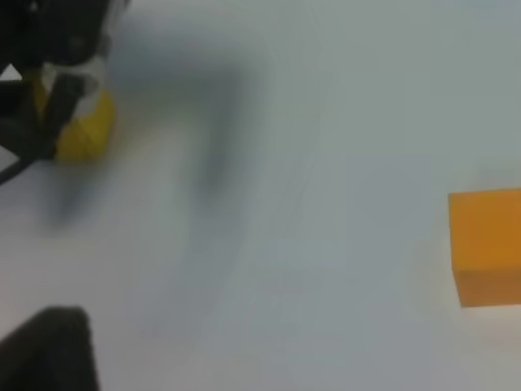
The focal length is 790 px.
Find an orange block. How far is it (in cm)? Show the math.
Location: (494, 225)
Edges: (493, 192), (501, 303)
Span in pixels = sqrt((501 - 493)^2 + (303 - 192)^2) = 111 px
True span ≈ 5.1 cm
Distance from the camera = focal length * true span / span in pixels = 790 * 5.1 / 111 = 36.3 cm
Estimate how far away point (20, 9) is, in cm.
35.2
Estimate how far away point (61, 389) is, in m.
0.11
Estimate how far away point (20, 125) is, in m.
0.38
